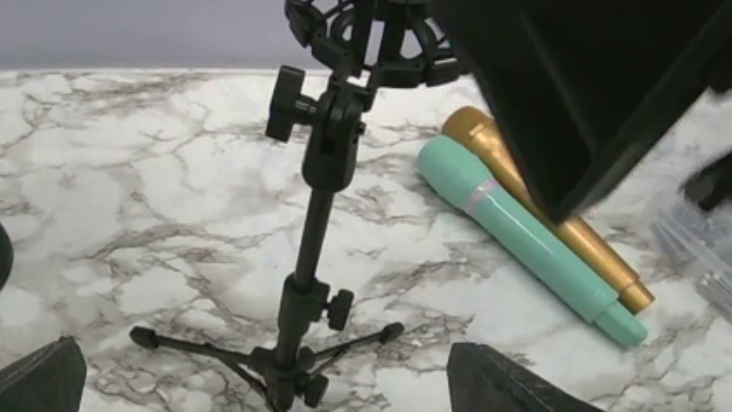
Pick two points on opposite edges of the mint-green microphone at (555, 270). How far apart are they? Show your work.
Actual span ≈ 23.4 cm
Edges: (425, 145), (633, 345)
Apparent span = sqrt((633 - 425)^2 + (345 - 145)^2) = 289 px
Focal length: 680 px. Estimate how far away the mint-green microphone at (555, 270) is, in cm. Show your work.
Distance from the camera = focal length * actual span / apparent span = 680 * 23.4 / 289 = 55.1 cm
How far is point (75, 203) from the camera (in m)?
0.553
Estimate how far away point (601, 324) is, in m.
0.530
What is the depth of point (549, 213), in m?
0.168
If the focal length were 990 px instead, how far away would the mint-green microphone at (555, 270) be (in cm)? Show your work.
Distance from the camera = focal length * actual span / apparent span = 990 * 23.4 / 289 = 80.2 cm
